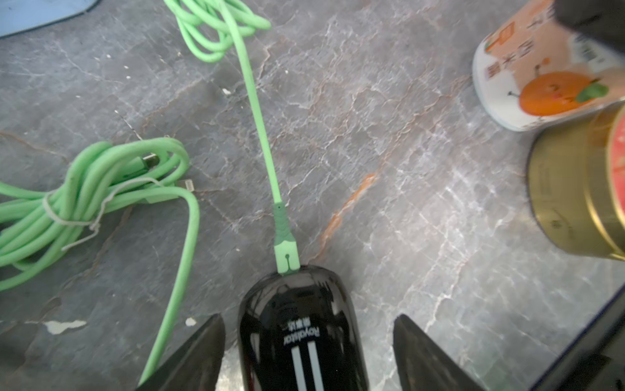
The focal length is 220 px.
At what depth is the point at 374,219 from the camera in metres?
0.136

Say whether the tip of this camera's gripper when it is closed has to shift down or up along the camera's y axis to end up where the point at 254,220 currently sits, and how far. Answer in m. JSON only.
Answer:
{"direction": "up", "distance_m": 0.039}

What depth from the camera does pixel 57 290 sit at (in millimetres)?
103

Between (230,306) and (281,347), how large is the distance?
0.042 metres

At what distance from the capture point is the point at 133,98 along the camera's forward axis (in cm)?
11.6

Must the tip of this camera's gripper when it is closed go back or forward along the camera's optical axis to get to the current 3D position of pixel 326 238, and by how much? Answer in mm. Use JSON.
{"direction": "forward", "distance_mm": 34}

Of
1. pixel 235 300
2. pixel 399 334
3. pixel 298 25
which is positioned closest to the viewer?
pixel 399 334

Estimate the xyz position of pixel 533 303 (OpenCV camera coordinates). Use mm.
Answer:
(157, 70, 154)

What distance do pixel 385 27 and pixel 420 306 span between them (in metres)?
0.174

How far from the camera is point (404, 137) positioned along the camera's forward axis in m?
0.145

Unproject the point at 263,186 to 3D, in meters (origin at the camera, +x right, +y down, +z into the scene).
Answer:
(-0.027, -0.006, 0.125)

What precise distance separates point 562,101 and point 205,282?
22.5 cm

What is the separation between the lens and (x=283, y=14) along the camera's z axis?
136 mm

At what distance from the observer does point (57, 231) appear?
8.7cm

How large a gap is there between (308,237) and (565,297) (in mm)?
196

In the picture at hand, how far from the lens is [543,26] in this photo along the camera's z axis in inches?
4.69

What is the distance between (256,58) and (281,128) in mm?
42

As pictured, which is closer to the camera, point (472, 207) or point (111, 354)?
point (111, 354)

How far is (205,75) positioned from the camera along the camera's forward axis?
12.4 cm

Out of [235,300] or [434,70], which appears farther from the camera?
[434,70]

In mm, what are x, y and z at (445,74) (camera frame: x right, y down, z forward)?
(96, -82, 155)

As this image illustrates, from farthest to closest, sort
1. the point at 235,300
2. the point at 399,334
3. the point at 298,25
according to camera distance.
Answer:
1. the point at 298,25
2. the point at 235,300
3. the point at 399,334

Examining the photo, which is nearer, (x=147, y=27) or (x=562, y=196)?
(x=147, y=27)

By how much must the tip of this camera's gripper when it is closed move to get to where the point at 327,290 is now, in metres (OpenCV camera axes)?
(0.008, -0.012, 0.003)

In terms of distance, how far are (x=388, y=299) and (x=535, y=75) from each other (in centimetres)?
15.1

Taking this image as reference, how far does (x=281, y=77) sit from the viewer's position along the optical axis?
132mm

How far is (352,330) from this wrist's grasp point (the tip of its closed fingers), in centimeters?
2.0
